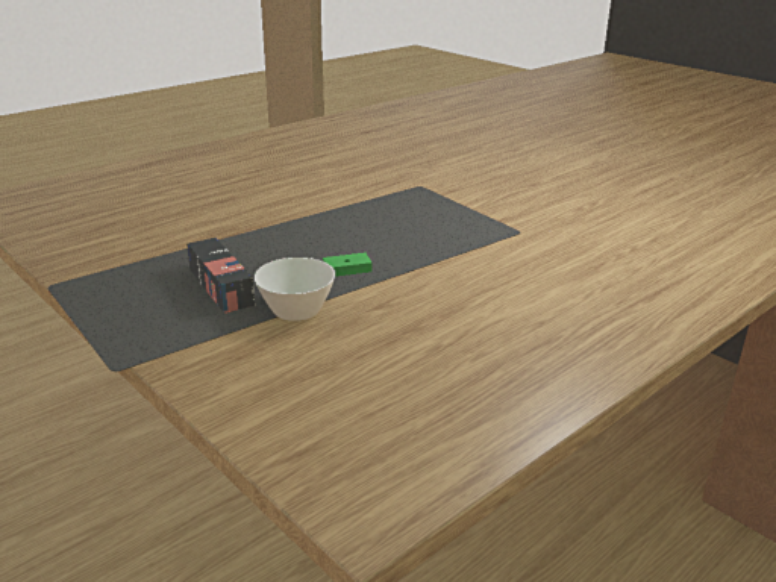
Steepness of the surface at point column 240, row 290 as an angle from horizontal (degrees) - 90°
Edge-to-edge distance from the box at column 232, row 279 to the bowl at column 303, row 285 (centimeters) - 0.6 cm
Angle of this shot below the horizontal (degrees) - 28°
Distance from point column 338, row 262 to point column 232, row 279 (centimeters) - 16.8 cm
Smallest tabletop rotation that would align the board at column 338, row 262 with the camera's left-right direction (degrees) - 17°
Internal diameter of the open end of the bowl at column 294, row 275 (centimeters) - 9.9 cm
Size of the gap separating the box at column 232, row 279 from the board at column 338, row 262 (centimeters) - 11.9 cm
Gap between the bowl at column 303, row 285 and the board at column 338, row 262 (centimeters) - 5.3 cm
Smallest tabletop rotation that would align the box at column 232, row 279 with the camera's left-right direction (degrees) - 60°
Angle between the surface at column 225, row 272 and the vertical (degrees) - 89°
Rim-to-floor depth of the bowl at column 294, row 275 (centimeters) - 4.7 cm
